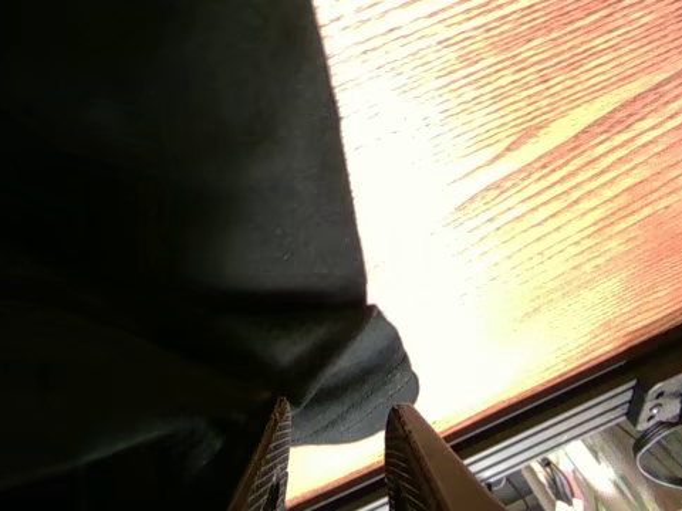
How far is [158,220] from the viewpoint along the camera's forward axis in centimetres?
13.6

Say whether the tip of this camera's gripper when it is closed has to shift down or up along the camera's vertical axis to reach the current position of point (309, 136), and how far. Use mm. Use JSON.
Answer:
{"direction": "up", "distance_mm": 69}

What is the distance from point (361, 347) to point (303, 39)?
0.415 feet

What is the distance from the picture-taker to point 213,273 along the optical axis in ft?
0.49

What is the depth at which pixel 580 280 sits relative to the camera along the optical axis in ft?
0.76

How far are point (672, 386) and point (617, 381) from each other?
3.3 cm

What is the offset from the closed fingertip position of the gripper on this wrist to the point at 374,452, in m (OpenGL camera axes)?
(0.022, -0.088, -0.190)

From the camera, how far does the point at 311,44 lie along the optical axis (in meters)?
0.12

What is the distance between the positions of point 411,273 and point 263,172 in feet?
0.27

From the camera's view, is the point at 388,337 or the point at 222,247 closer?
the point at 222,247

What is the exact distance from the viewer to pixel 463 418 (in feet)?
0.96

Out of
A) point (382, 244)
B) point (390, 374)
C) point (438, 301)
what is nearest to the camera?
point (382, 244)

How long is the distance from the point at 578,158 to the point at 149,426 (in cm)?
18.0

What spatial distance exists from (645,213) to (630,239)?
0.59 inches

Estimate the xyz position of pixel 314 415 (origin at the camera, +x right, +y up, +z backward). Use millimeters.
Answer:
(-12, -74, -213)

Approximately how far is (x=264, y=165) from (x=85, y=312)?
0.07 meters

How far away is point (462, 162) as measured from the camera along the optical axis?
162 mm

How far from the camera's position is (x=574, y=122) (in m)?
0.17

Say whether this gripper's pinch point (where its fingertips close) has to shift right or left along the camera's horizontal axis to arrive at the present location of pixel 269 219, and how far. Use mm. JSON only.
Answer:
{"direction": "left", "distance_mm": 22}

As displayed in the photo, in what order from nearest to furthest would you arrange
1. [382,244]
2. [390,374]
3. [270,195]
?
[270,195]
[382,244]
[390,374]

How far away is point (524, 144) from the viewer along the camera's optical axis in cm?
16.5

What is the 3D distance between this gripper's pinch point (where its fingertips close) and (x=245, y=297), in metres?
0.08

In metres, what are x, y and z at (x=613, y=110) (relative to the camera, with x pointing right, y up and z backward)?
(0.099, 0.053, -0.166)

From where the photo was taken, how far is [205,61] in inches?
4.46

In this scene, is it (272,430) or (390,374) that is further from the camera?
(390,374)

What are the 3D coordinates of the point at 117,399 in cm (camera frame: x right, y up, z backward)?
(-6.9, -4.4, -14.1)

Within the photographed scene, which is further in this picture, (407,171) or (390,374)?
(390,374)
